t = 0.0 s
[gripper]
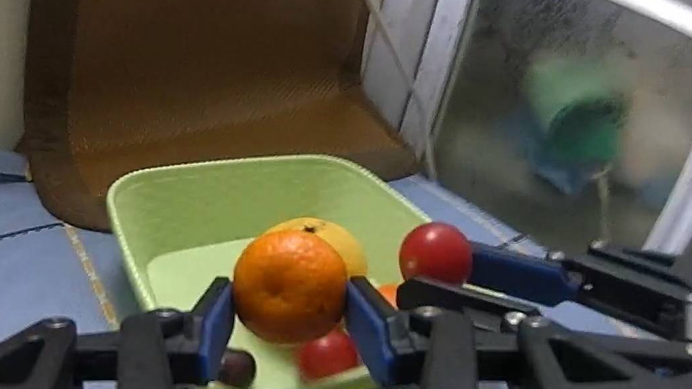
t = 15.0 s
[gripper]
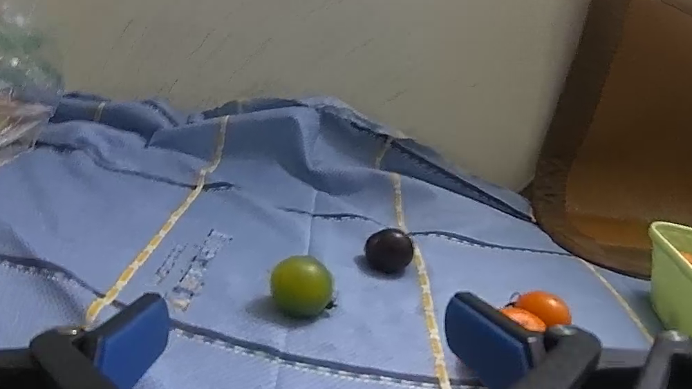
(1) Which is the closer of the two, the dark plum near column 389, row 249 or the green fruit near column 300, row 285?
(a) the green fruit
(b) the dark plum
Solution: (a) the green fruit
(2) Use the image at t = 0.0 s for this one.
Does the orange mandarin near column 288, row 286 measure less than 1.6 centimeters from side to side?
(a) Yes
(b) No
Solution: (b) No
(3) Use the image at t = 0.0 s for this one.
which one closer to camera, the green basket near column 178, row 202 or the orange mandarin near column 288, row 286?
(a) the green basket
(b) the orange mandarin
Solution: (b) the orange mandarin
